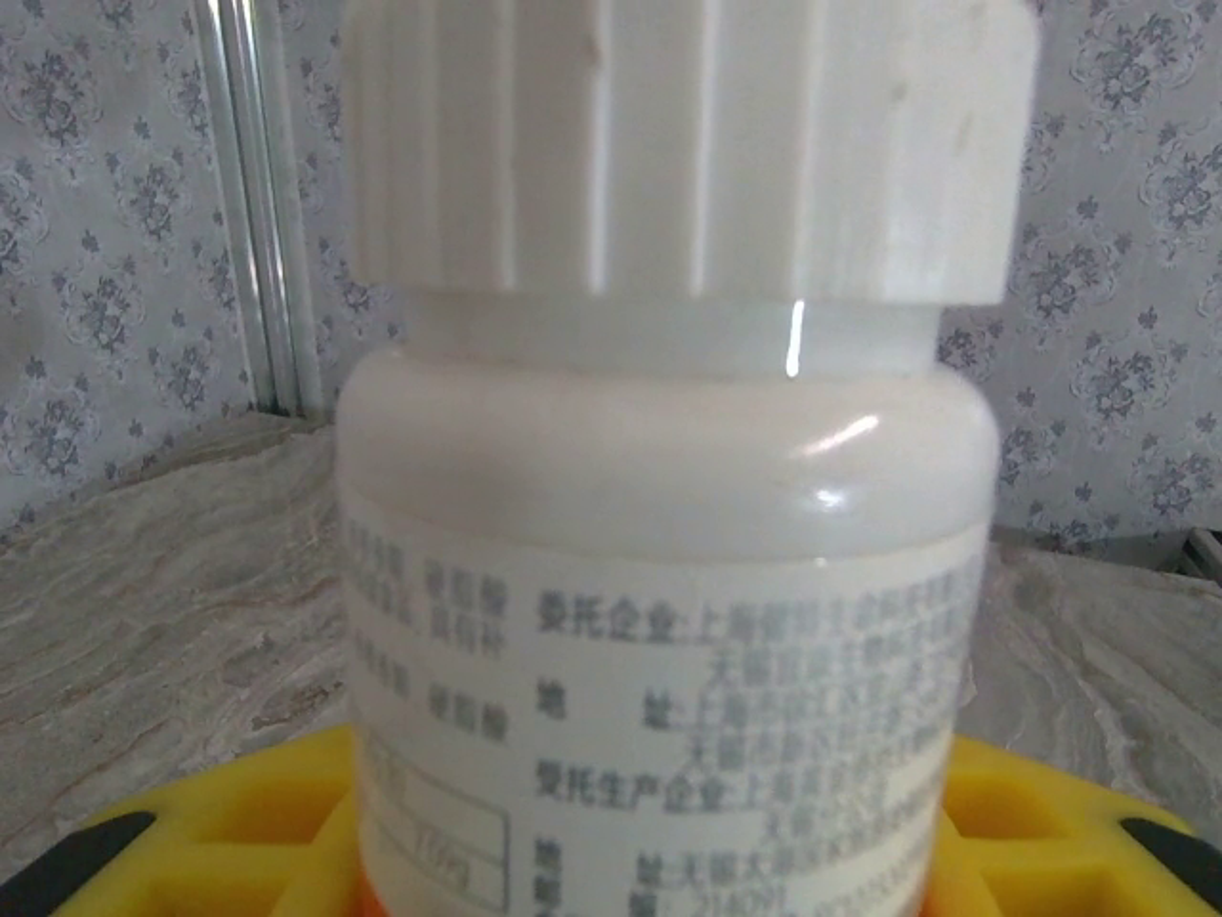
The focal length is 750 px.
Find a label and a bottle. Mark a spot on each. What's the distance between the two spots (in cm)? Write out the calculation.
Label: at (600, 736), depth: about 4.5 cm
Bottle: at (669, 469), depth: about 4.4 cm
Gap in the image plane: about 1.7 cm
Depth gap = 4.5 - 4.4 = 0.1 cm
Distance = sqrt(gap in the image plane^2 + depth gap^2) = sqrt(1.7^2 + 0.1^2) = 1.7 cm
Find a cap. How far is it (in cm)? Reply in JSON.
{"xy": [548, 148], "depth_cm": 4.4}
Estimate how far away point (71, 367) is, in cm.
47.4
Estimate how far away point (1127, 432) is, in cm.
52.3
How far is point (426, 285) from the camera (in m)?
0.05
